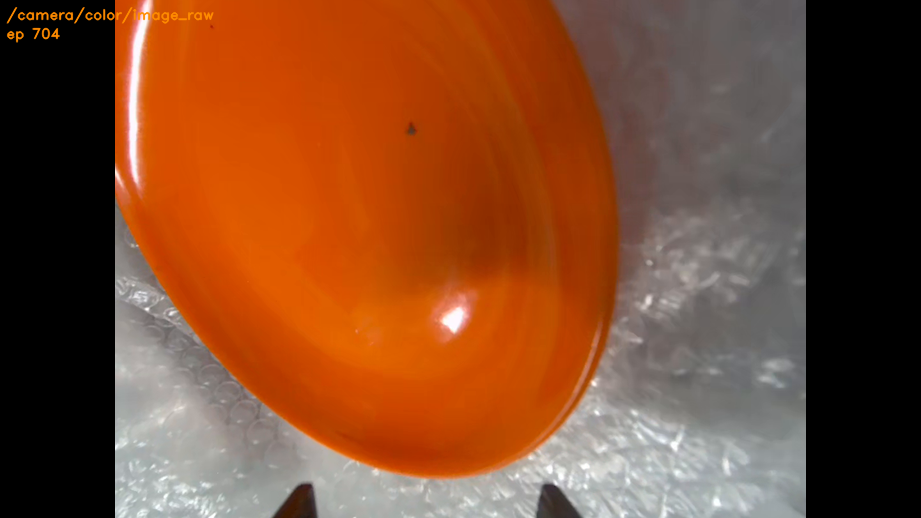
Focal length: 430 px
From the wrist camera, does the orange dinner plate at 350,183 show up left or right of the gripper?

Left.

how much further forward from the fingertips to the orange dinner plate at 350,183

3.8 centimetres.

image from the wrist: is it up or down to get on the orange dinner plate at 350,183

Up.

